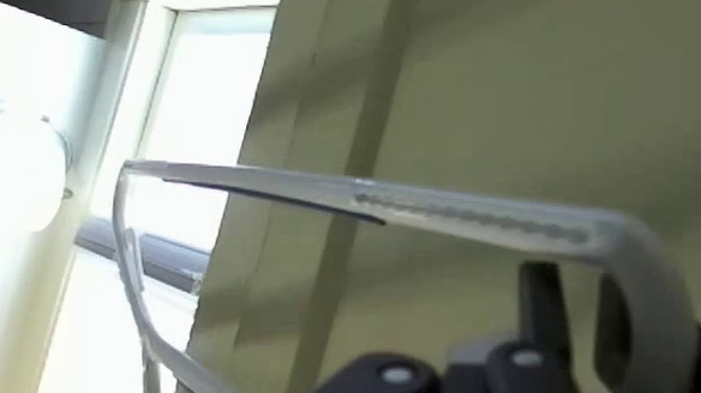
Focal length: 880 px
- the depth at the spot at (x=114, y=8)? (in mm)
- about 1454 mm
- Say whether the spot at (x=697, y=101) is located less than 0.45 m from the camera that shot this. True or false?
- true
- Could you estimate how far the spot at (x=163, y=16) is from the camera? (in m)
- about 1.416 m
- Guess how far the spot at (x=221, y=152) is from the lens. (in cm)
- about 123.0 cm
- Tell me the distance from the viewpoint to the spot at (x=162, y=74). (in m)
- about 1.422 m
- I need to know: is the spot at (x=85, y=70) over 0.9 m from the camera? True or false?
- true
